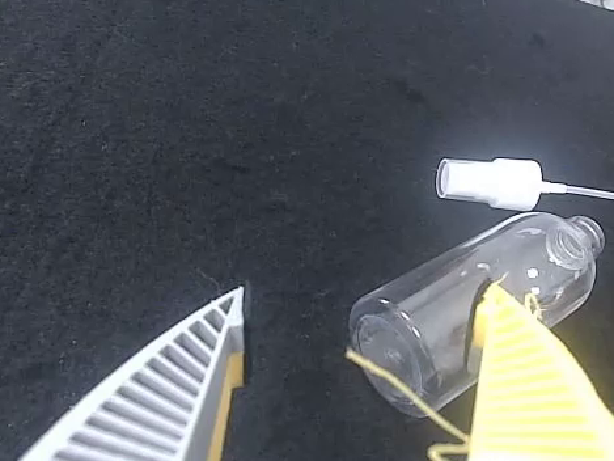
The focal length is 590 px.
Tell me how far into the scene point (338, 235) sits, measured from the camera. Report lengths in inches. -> Somewhere near 9 in.
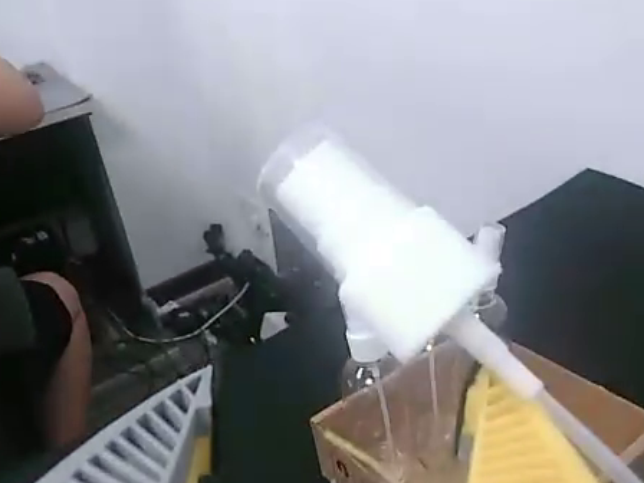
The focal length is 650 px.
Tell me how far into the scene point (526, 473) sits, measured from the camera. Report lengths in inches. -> Somewhere near 4 in.
